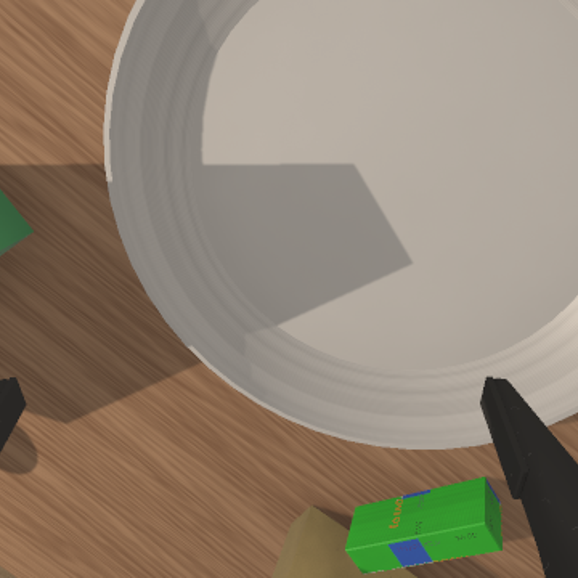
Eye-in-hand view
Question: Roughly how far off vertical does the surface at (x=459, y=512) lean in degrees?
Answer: 0°.

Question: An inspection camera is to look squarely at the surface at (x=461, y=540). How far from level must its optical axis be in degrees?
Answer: 90°.

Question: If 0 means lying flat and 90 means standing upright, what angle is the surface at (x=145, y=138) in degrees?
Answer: 44°.

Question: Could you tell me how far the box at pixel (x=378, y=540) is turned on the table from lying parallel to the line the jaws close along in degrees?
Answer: 32°.

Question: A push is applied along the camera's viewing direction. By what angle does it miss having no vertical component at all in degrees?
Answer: 57°.

